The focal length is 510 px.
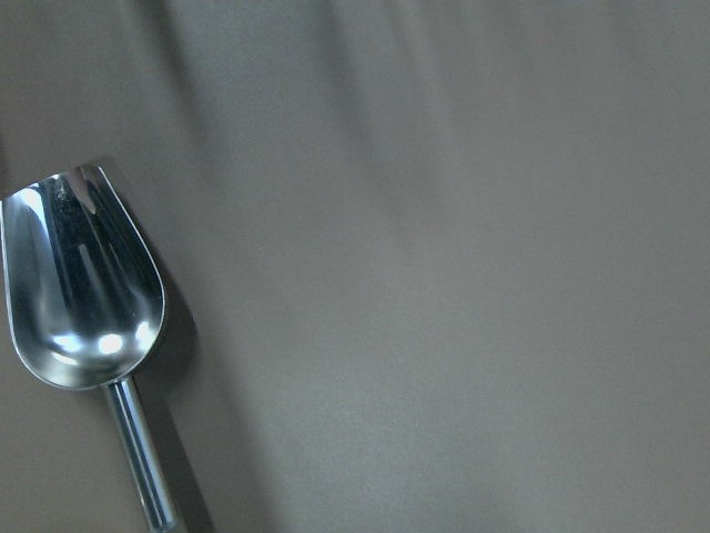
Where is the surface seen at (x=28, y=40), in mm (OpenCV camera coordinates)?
(-226, -155, 352)

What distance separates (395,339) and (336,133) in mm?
154

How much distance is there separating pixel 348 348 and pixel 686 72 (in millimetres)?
322

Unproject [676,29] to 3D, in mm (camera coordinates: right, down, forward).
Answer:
(236, -174, 377)

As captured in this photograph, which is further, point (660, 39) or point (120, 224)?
point (660, 39)

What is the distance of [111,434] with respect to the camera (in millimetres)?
364

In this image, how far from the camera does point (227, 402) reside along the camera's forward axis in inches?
14.50

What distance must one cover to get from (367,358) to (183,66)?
244 mm

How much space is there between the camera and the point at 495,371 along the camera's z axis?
37.9cm

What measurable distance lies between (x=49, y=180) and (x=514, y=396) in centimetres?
36.0

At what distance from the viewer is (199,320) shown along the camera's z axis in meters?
0.365

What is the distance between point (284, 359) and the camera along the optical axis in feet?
1.212

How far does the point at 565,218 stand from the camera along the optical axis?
377 mm

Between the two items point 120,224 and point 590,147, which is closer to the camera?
point 120,224

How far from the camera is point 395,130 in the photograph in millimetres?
368

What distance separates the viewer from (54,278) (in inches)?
13.12
